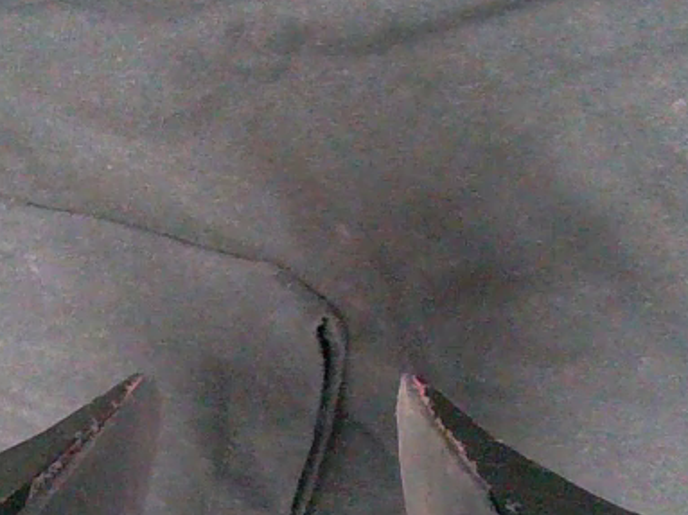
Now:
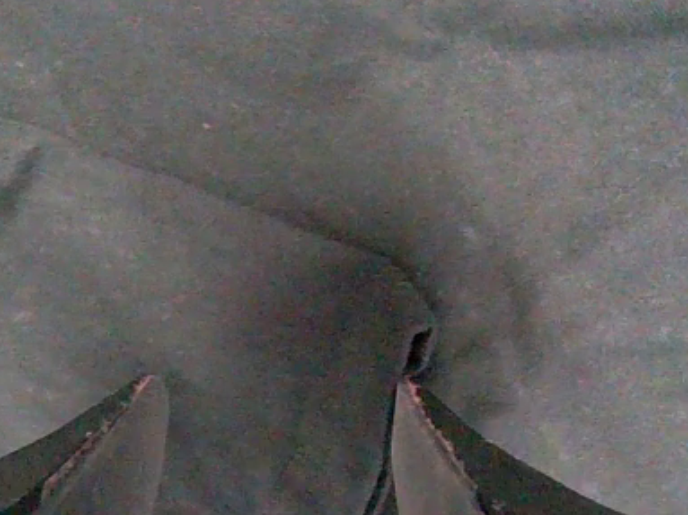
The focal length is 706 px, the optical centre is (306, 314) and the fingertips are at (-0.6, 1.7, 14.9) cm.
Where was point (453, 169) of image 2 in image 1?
[316, 174]
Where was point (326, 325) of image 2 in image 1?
[235, 327]
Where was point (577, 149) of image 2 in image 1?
[422, 139]
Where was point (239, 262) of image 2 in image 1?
[154, 281]
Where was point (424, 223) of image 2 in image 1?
[300, 226]
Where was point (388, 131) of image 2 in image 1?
[253, 150]
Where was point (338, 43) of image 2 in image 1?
[192, 81]
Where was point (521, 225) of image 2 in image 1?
[384, 215]
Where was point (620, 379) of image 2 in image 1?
[502, 346]
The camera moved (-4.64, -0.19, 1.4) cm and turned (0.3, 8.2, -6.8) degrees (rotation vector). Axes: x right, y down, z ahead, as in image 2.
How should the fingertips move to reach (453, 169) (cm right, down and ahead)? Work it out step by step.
Match in image 1: (316, 174)
Lens distortion: small
With the camera's turn undone = (316, 174) rotated by (-0.3, -8.2, 6.8) degrees = (231, 173)
Disparity in x = 231 - 453 = -222 px
Pixels from centre = 231 - 306 = -75 px
Depth = (focal length × move right - pixels from centre × move ahead) / disparity = (706 × (-4.64) - (-75) × 1.4) / (-222) = (-3275.84 - (-105)) / (-222) = -3170.84 / (-222) = 14.3 cm
Right of the camera = (x - centre x) × depth / focal length = (453 - 306) × 14.3 / 706 = 3.0 cm
Down from the camera = (y - centre y) × depth / focal length = (169 - 314) × 14.3 / 706 = -2.9 cm
Offset = (right, down, depth) - fingertips = (3.0, -2.9, 14.3) - (-0.6, 1.7, 14.9) = (3.6, -4.6, -0.6) cm
Would the fingertips close on that exact spot? no
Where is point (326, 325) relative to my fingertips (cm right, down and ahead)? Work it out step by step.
Match in image 1: (235, 327)
Lens distortion: small
With the camera's turn undone = (235, 327) rotated by (-0.3, -8.2, 6.8) degrees = (130, 316)
Disparity in x = 130 - 326 = -196 px
Pixels from centre = 130 - 306 = -176 px
Depth = (focal length × move right - pixels from centre × move ahead) / disparity = (706 × (-4.64) - (-176) × 1.4) / (-196) = (-3275.84 - (-246.4)) / (-196) = -3029.44 / (-196) = 15.5 cm
Right of the camera = (x - centre x) × depth / focal length = (326 - 306) × 15.5 / 706 = 0.4 cm
Down from the camera = (y - centre y) × depth / focal length = (325 - 314) × 15.5 / 706 = 0.2 cm
Offset = (right, down, depth) - fingertips = (0.4, 0.2, 15.5) - (-0.6, 1.7, 14.9) = (1.0, -1.5, 0.6) cm
Would the fingertips close on that exact spot? maybe
